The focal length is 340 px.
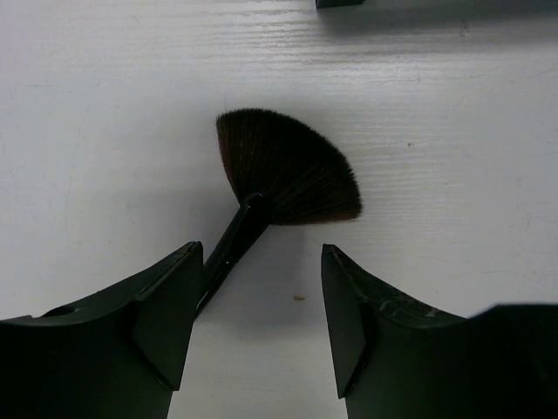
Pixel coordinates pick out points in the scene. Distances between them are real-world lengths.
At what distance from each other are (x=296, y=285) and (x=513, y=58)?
14.8 centimetres

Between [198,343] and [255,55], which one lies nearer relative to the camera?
[255,55]

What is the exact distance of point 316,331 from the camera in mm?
203

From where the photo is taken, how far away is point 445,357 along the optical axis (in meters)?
0.047

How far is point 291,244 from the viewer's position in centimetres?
18.4

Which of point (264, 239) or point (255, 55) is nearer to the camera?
point (255, 55)

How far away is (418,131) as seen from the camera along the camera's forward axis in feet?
0.521

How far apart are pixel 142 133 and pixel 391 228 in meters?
0.134

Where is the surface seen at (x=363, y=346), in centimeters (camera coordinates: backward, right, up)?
(-7.7, 2.1, -3.0)

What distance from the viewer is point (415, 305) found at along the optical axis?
3.20 inches

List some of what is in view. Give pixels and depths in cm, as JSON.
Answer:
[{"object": "black-handled fan brush", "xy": [288, 170], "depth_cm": 16.3}]

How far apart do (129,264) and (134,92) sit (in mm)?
93

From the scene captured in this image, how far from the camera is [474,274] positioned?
0.184 meters

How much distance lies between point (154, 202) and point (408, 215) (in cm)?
13.1

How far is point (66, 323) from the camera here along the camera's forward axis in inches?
2.41

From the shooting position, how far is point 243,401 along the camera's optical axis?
227 millimetres

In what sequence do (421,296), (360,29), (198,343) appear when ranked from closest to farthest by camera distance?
(360,29)
(421,296)
(198,343)

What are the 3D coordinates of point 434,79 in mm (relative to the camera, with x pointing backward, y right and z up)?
(-151, 72, 59)
